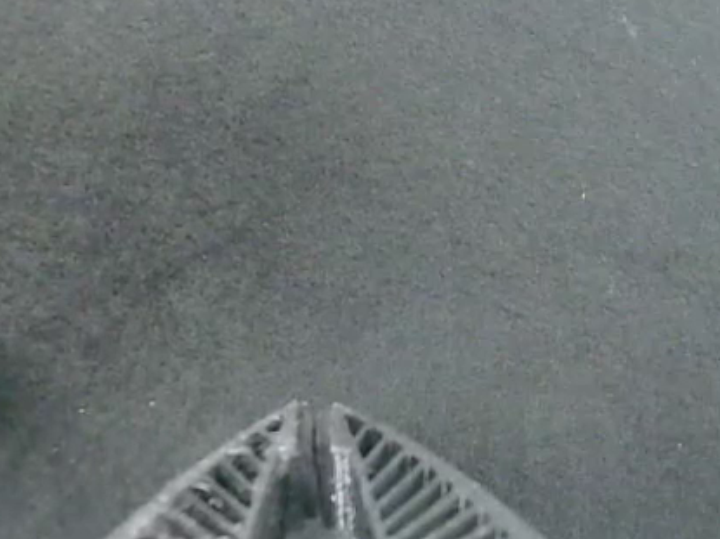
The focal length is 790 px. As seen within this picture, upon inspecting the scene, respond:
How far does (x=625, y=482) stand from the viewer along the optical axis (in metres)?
0.200

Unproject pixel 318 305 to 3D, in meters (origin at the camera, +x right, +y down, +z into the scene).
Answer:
(-0.011, 0.010, 0.210)

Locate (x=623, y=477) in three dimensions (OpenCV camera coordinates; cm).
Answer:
(6.8, 5.4, 20.0)

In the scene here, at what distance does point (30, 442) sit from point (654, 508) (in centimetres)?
15.2

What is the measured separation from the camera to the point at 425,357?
0.207 m

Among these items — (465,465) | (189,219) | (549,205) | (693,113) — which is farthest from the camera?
(693,113)

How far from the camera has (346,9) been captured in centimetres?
27.0

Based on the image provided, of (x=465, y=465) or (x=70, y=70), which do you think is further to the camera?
(x=70, y=70)

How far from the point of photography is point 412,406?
200 mm

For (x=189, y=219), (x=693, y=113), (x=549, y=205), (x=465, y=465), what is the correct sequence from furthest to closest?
1. (x=693, y=113)
2. (x=549, y=205)
3. (x=189, y=219)
4. (x=465, y=465)

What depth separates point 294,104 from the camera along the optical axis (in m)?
0.244

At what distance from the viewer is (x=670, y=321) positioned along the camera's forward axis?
22.9 centimetres

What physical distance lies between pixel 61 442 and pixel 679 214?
19.3 centimetres

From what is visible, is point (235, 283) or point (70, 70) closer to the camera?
point (235, 283)

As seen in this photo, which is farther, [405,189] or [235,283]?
[405,189]

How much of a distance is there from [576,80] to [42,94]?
0.171 m

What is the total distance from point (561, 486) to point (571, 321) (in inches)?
1.92

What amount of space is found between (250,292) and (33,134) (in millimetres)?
75

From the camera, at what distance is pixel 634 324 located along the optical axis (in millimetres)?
226

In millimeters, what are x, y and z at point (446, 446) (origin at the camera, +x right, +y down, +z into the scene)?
(22, 44, 196)

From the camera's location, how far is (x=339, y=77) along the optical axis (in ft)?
0.831

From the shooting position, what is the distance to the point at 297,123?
0.789 ft

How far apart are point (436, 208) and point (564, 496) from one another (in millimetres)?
89
